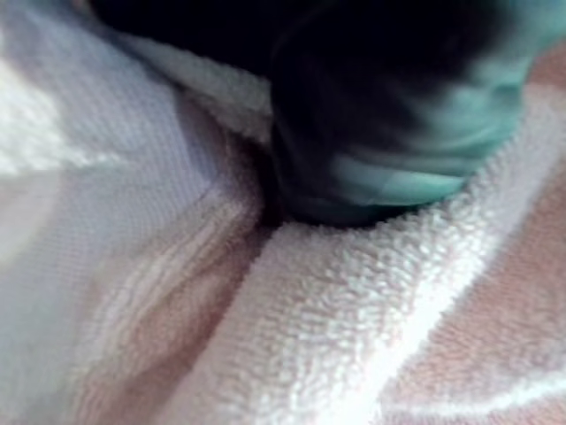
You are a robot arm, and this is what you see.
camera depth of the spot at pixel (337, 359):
7.7 cm
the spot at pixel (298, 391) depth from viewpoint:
7.8 cm
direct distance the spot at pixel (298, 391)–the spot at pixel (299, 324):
1.9 cm
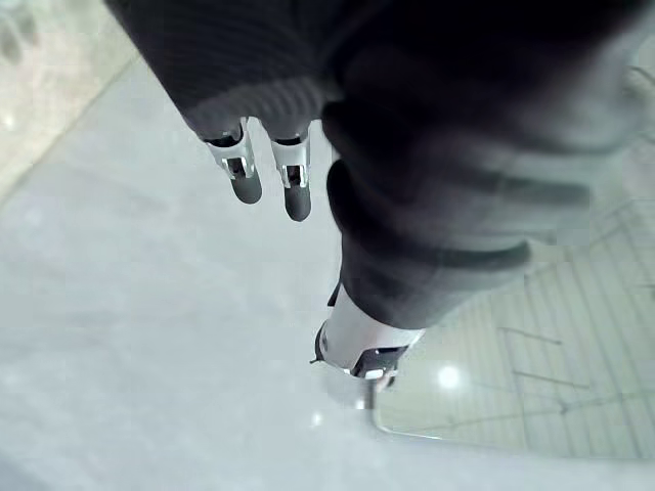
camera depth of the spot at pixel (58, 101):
19.4 cm
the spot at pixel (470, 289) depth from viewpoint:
7.3 cm
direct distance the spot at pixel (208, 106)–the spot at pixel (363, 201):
5.7 cm
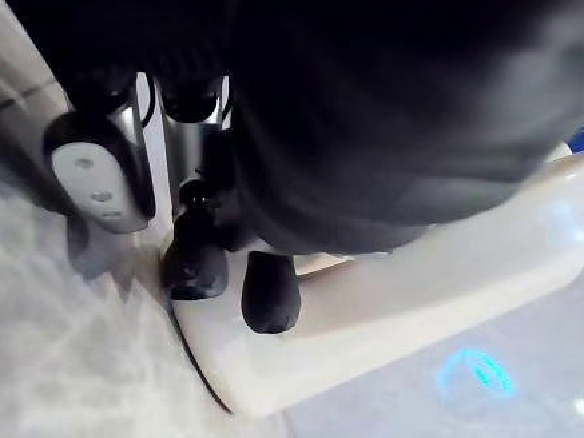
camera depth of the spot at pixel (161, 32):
6.7 cm
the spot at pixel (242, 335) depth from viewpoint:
13.8 cm
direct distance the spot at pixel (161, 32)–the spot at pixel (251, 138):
2.4 cm
